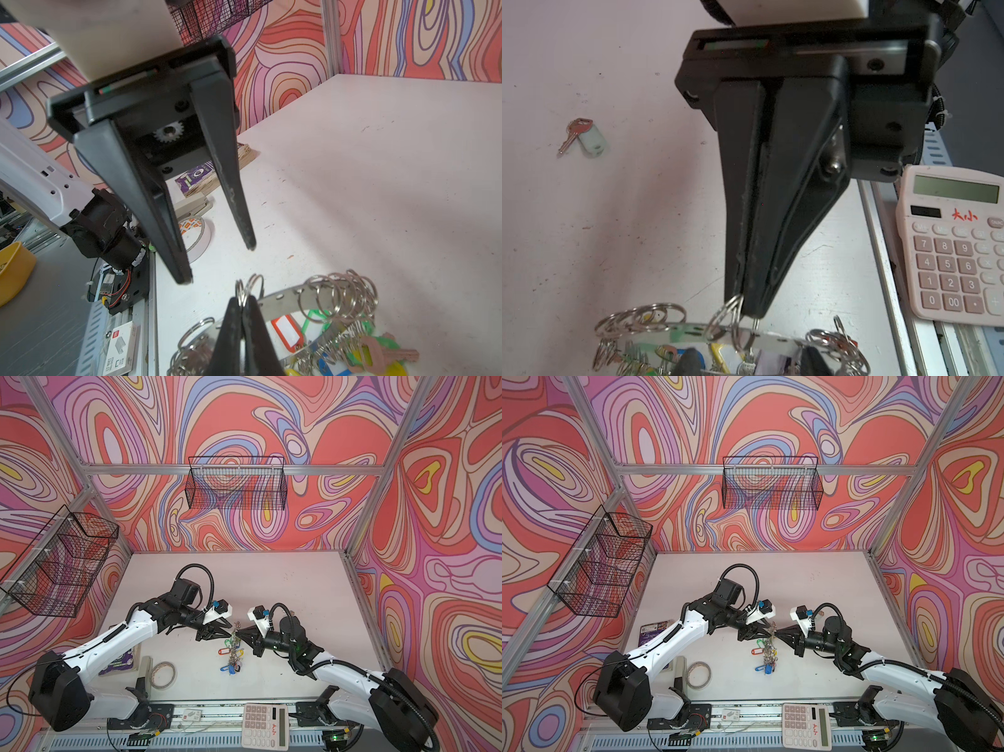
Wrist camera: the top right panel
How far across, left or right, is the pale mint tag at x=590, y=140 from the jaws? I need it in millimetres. left by 181 mm
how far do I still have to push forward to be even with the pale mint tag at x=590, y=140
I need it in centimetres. 27.4 cm
